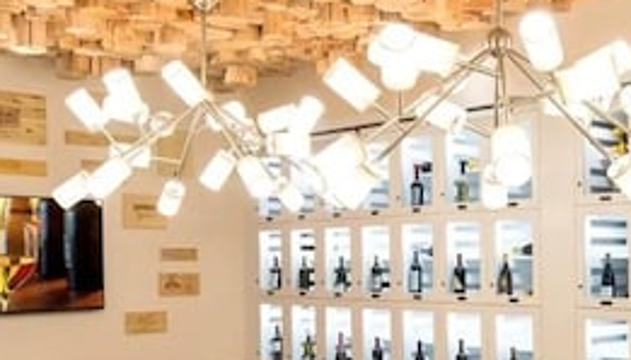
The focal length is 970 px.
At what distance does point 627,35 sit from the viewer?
4517 millimetres

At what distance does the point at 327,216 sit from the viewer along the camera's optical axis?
6.59 m

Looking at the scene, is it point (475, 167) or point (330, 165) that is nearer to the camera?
point (330, 165)

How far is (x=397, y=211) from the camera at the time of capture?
237 inches

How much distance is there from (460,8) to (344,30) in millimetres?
687

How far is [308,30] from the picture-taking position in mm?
4886

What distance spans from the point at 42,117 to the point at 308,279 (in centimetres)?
196

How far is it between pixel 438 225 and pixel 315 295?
130 cm

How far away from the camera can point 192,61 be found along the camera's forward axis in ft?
19.6

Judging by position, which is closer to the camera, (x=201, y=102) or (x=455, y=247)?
(x=201, y=102)

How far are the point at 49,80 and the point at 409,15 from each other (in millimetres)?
3028

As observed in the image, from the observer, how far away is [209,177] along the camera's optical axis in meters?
4.08

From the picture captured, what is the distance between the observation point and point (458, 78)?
2.88 m

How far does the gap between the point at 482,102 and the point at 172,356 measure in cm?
299

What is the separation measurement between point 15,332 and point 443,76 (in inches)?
171

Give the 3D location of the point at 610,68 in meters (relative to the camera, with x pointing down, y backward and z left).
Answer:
(-0.31, -2.60, -0.80)

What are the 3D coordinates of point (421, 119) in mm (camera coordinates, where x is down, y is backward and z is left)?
(-179, -2903, -317)

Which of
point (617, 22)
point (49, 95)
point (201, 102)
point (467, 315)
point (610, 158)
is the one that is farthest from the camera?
point (49, 95)

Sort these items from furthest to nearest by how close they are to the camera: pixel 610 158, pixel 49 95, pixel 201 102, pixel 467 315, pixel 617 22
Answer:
pixel 49 95 → pixel 467 315 → pixel 617 22 → pixel 201 102 → pixel 610 158

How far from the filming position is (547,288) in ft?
16.3

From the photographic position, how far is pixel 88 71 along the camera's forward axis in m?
6.03

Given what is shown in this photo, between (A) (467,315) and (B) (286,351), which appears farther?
(B) (286,351)

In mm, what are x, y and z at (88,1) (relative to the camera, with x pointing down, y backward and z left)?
(-760, -4545, 952)
